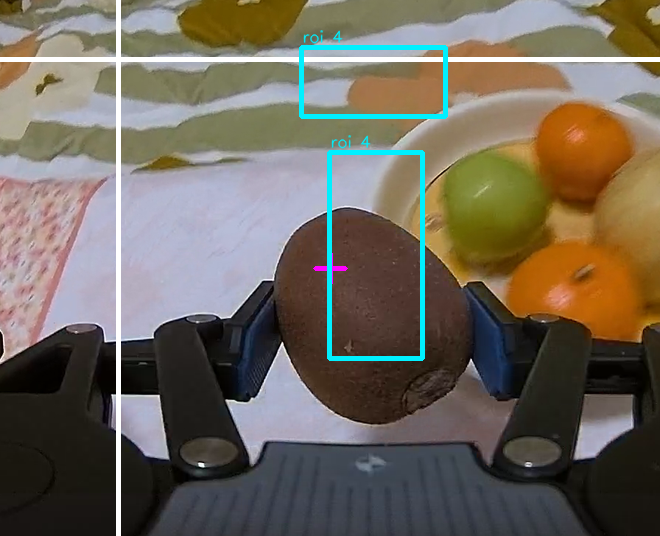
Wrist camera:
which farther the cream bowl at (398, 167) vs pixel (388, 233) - the cream bowl at (398, 167)
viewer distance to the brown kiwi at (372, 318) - 12 centimeters
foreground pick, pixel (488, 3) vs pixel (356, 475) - pixel (356, 475)
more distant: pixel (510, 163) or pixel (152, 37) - pixel (152, 37)
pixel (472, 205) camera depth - 25 centimeters
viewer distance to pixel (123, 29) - 91 centimeters
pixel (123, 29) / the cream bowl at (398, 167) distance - 83 centimeters
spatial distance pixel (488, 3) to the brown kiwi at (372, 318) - 74 centimeters
